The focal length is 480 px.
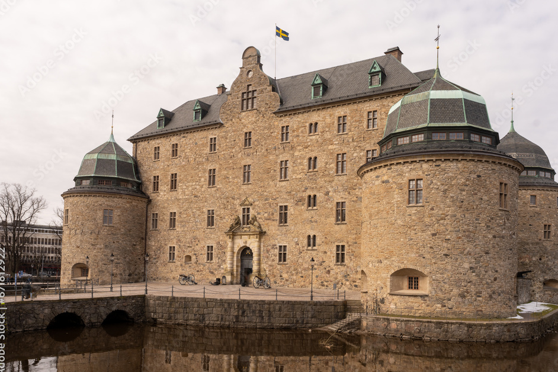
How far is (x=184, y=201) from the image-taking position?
123 feet

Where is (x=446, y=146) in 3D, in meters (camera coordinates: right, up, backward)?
(7.84, 1.84, -22.35)

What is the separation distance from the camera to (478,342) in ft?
65.2

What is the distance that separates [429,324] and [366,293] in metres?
4.09

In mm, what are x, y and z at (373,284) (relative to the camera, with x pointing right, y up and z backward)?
(4606, -4777, -23369)

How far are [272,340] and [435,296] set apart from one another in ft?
24.6

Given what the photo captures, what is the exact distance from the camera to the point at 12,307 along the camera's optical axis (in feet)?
73.0

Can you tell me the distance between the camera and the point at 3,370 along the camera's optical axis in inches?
635

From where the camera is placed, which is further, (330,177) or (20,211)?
(20,211)

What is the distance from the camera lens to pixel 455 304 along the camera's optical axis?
69.2ft

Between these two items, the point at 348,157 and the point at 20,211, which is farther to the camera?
the point at 20,211

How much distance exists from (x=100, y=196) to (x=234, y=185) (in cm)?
1071

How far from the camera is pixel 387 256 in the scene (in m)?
22.8

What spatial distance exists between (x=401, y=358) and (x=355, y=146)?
595 inches

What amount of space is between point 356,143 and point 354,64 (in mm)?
6818

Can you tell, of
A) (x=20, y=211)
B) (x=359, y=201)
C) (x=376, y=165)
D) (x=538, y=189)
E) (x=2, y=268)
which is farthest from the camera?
(x=20, y=211)

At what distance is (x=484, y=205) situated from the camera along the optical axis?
21876mm

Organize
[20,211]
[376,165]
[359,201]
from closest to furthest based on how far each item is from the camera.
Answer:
[376,165]
[359,201]
[20,211]

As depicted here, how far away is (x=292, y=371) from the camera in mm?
16454

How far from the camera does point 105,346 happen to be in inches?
803

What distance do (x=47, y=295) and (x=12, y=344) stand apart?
643 cm

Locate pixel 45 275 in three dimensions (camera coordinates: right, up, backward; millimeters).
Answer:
(-27615, -10601, -57038)
